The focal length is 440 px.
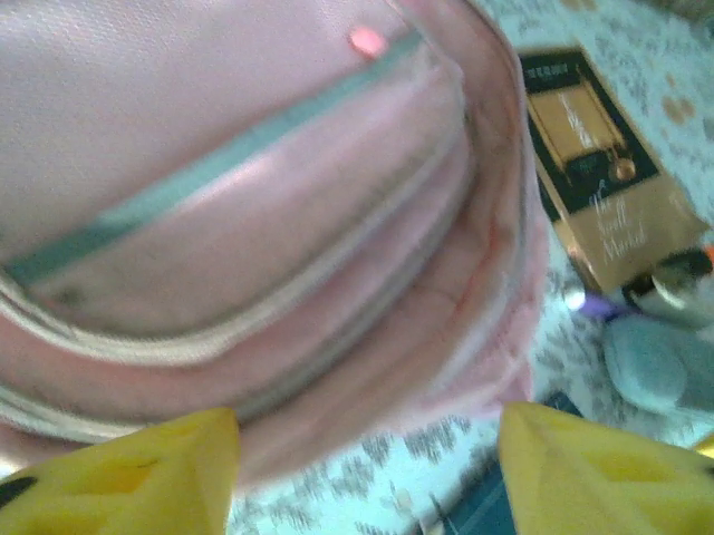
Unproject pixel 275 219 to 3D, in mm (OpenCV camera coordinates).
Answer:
(-33, -19, 168)

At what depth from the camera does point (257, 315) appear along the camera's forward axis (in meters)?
0.154

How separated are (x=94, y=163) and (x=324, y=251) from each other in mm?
85

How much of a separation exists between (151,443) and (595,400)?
0.990 ft

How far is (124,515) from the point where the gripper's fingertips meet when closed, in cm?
5.0

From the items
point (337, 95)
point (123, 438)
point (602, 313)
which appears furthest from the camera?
point (602, 313)

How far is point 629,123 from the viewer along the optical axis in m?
0.395

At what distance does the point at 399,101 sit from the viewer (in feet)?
0.687

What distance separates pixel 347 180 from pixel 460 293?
6.9cm

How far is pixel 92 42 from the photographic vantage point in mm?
153

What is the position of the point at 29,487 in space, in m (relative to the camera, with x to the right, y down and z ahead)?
(-0.048, 0.032, 0.063)

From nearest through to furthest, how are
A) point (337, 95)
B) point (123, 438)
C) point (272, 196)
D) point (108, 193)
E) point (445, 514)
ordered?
point (123, 438), point (108, 193), point (272, 196), point (337, 95), point (445, 514)

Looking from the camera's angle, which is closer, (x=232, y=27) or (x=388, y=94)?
(x=232, y=27)

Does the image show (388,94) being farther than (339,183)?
Yes

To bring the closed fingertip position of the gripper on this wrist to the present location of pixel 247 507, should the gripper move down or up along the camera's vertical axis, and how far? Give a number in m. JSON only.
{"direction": "down", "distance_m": 0.068}

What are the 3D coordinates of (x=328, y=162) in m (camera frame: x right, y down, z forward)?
(-0.014, -0.045, 0.183)

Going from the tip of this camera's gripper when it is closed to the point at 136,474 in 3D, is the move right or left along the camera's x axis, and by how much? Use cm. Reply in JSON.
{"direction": "left", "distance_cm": 4.0}

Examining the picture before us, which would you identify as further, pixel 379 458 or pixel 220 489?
pixel 379 458

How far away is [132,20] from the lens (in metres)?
0.161

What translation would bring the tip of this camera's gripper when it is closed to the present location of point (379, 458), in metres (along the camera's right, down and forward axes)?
(0.008, 0.061, 0.123)

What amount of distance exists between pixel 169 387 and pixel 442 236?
12.9cm

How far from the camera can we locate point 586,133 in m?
0.367

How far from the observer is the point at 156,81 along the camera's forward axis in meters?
0.159

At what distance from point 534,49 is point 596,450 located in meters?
0.397

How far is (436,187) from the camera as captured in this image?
204 millimetres

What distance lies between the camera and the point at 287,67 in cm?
18.7

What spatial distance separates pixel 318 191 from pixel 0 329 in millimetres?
113
